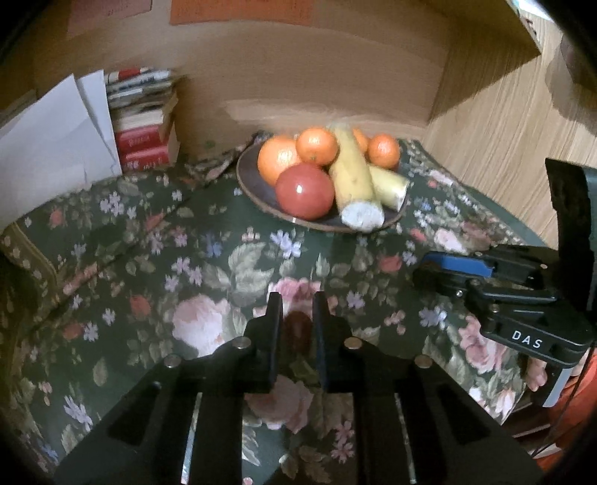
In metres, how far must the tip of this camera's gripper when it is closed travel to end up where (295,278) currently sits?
0.040

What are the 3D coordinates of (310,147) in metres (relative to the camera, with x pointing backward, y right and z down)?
(-0.170, 0.009, -0.073)

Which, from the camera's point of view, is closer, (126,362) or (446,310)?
(126,362)

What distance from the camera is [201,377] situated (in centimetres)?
6.2

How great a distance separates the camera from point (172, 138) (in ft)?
0.819

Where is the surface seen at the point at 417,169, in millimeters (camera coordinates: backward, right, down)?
(-354, 212, -126)

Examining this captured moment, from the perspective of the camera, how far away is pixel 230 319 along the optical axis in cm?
13.7

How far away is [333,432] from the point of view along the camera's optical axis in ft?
0.290

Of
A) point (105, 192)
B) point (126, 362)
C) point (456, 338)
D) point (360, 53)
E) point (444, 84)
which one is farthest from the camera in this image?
point (444, 84)

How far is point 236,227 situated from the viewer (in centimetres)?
19.5

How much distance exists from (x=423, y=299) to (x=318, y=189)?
4.86 inches

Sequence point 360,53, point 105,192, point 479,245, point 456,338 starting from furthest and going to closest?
point 360,53
point 479,245
point 105,192
point 456,338

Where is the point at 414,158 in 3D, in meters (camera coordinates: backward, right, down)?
(-0.397, 0.234, -0.165)

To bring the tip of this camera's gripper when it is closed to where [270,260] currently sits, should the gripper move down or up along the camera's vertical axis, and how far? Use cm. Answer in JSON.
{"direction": "up", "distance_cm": 1.9}

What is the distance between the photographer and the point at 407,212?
0.821 ft

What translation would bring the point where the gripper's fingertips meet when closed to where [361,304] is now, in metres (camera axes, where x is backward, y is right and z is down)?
(-0.027, 0.046, 0.011)

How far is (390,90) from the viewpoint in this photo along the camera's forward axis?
1.131ft

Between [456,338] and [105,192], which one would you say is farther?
[105,192]

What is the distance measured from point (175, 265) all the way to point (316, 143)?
14.6cm

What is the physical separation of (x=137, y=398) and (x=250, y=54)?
0.373 meters

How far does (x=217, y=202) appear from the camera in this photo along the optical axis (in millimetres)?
214

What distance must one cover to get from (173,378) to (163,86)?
9.63 inches

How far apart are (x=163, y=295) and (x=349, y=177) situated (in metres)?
0.166

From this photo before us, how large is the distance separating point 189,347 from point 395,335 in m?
0.136

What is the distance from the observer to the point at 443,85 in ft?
1.098

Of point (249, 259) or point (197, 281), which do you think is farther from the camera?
point (249, 259)

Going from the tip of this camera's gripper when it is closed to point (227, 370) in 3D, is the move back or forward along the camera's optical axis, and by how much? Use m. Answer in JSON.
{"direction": "back", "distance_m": 0.066}
